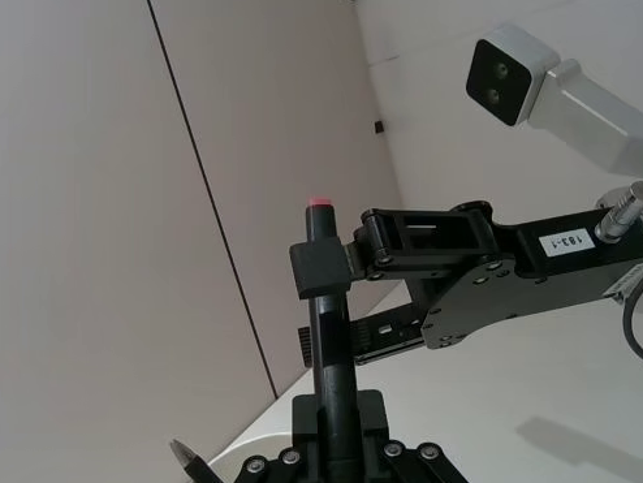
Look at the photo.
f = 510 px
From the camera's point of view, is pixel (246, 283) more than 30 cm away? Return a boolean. true
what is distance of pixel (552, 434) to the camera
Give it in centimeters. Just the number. 43.3
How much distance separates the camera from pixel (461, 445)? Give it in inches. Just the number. 17.6
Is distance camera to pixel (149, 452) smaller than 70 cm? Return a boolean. true
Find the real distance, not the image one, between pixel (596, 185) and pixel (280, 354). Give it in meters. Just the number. 0.469
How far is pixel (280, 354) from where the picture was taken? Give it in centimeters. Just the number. 59.8
